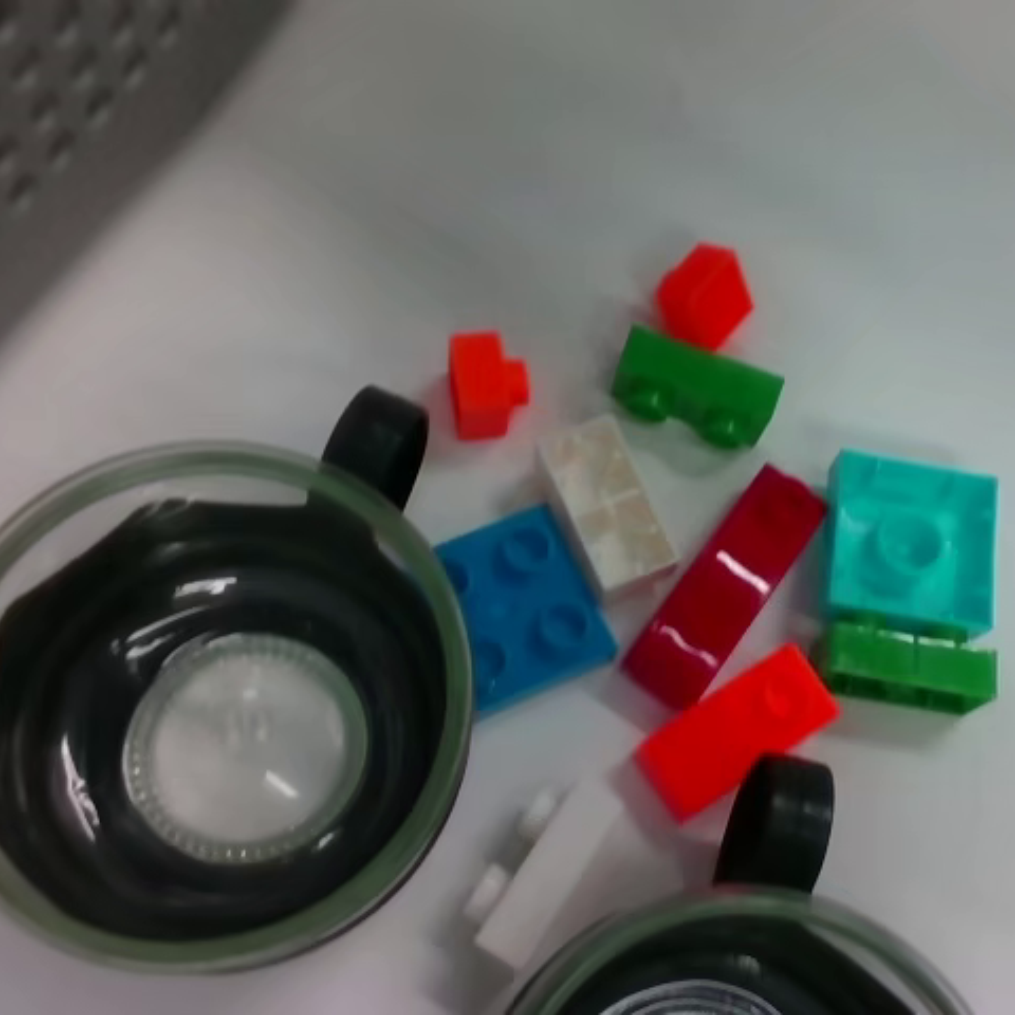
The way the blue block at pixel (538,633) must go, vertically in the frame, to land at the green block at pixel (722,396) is up.
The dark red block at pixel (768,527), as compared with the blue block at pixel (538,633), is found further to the right in the image.
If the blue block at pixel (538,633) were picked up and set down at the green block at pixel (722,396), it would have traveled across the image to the right.
